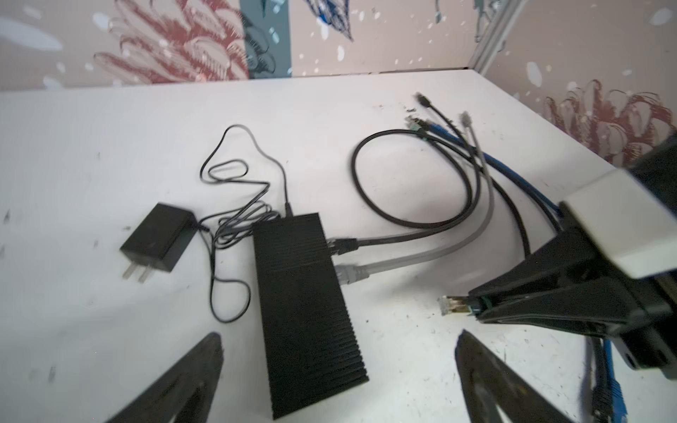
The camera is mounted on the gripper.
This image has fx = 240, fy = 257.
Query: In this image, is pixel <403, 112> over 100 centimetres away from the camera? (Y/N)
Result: N.
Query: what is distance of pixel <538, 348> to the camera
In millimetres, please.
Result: Approximately 224 millimetres.
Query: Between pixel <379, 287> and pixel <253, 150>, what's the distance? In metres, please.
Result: Approximately 0.229 metres.
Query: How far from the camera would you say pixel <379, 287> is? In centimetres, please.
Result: Approximately 23.3 centimetres.
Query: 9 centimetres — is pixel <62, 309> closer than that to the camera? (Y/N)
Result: N.
